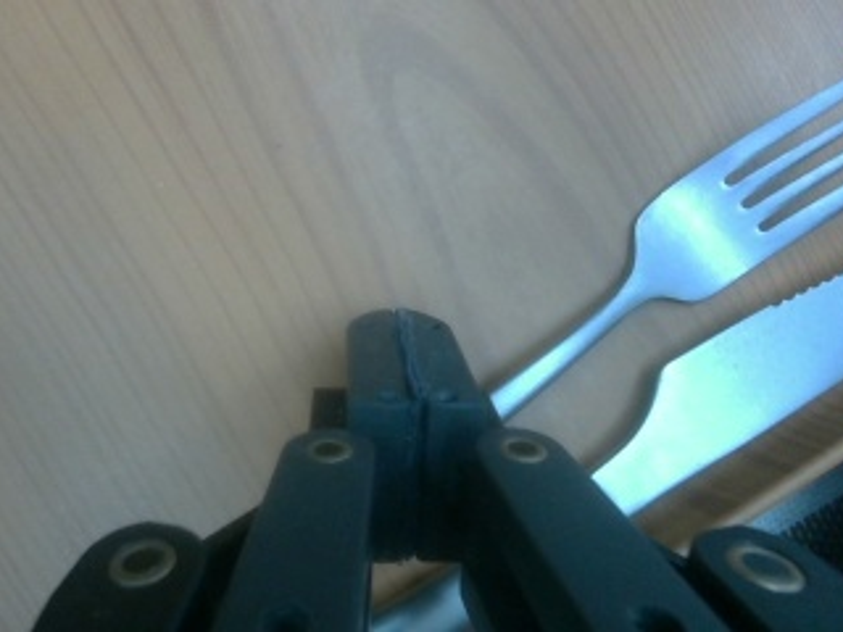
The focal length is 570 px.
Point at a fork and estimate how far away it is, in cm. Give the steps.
Location: (704, 235)
Endpoints: (670, 187), (732, 282)
Span in pixels = √((732 - 670)² + (282 - 187)²) = 113 px
Actual span ≈ 2.4 cm
Distance from the camera = focal length × actual span / span in pixels = 570 × 2.4 / 113 = 12.1 cm
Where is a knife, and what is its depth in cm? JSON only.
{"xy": [738, 383], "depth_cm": 11.3}
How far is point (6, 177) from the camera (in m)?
0.11
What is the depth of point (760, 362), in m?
0.11
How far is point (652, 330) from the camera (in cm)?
11.8
